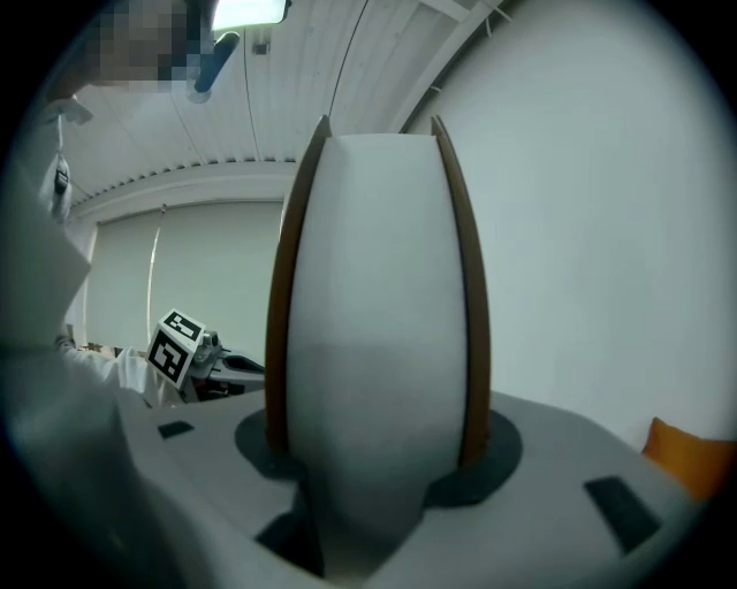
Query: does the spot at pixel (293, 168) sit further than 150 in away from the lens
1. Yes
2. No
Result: 2.
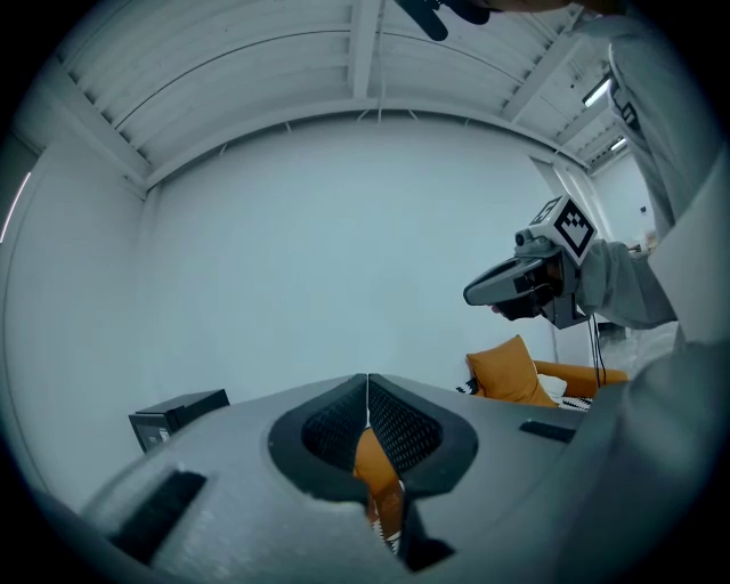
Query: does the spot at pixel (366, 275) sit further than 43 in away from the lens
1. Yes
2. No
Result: 2.
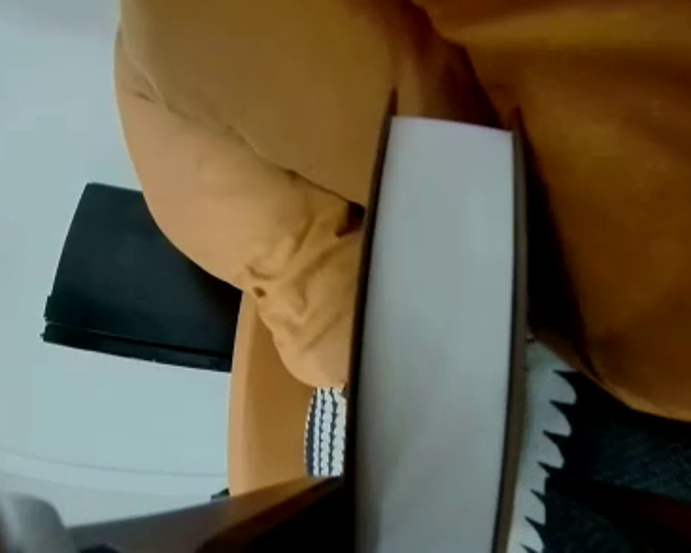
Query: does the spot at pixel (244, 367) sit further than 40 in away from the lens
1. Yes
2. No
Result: 2.
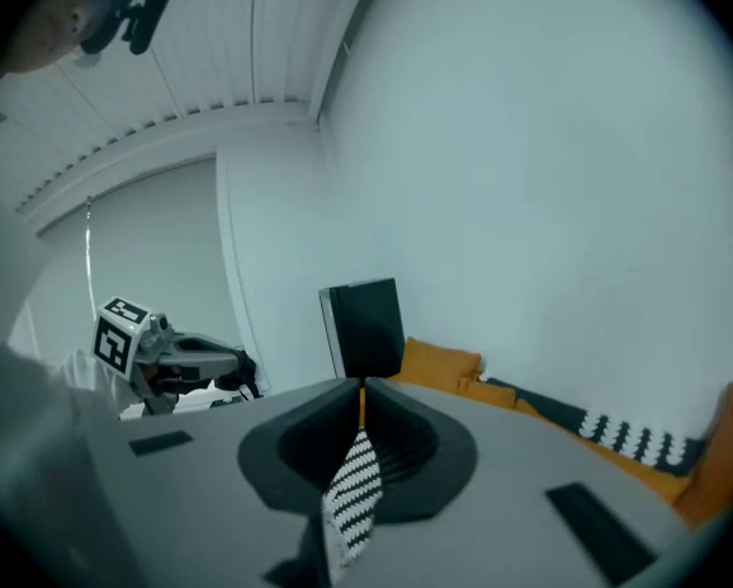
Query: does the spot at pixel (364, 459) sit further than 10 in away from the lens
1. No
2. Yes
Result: 2.
